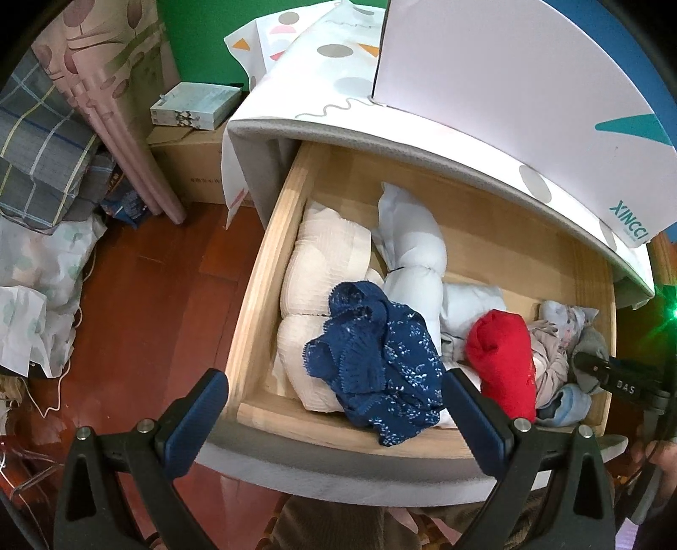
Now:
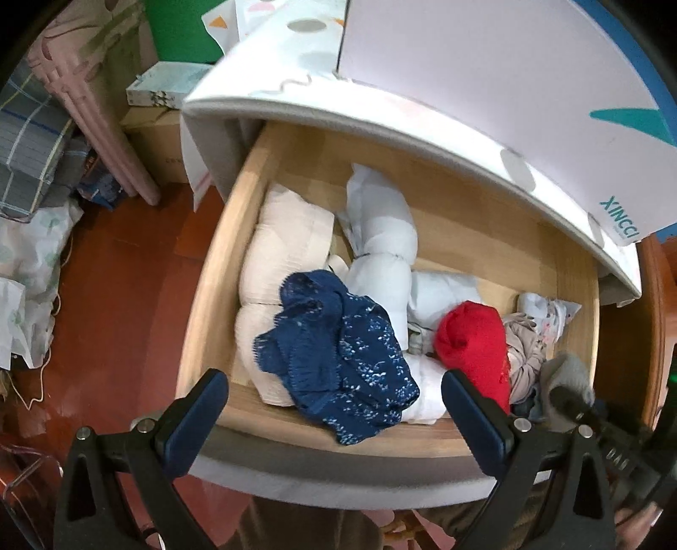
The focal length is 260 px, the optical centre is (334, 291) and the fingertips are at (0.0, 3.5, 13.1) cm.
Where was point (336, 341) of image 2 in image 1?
[381, 346]
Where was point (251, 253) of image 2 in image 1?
[293, 267]
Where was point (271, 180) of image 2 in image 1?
[308, 198]
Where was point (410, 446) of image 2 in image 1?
[447, 447]
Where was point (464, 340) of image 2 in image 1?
[494, 344]
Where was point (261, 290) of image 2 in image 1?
[304, 302]
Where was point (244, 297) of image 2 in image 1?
[287, 308]
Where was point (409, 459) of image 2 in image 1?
[446, 460]
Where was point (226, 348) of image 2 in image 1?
[267, 358]
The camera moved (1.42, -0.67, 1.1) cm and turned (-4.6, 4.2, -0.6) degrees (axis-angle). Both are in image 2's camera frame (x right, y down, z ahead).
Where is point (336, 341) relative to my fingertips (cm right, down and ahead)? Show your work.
Same point in image 1: (381, 346)
Lens distortion: small
With the camera's turn undone = (381, 346) rotated by (4.6, -4.2, 0.6) degrees = (361, 324)
Shift in x = 361 − 336 = 25 px
Pixels from centre = 361 − 334 = 27 px
Depth = (focal length × move right − pixels from centre × move ahead) / shift = (260 × 1.42 − 27 × 1.1) / 25 = (369.2 − 29.7) / 25 = 339.5 / 25 = 13.6 cm
Right of the camera = (x − centre x) × depth / focal length = (336 − 334) × 13.6 / 260 = 0.1 cm
Down from the camera = (y − centre y) × depth / focal length = (341 − 291) × 13.6 / 260 = 2.6 cm
Offset = (right, down, depth) − fingertips = (0.1, 2.6, 13.6) − (0.0, 3.5, 13.1) = (0.1, -0.9, 0.5) cm
If I closed now, would that point be between the fingertips? maybe
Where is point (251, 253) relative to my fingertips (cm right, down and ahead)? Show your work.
Same point in image 1: (293, 267)
Lens distortion: too large to triangulate
Depth ≈ 16.9 cm
Right of the camera ≈ -5.7 cm
Down from the camera ≈ -2.6 cm
Offset = (right, down, depth) − fingertips = (-5.7, -2.6, 16.9) − (0.0, 3.5, 13.1) = (-5.7, -6.1, 3.8) cm
If I closed now, would that point be between the fingertips? no
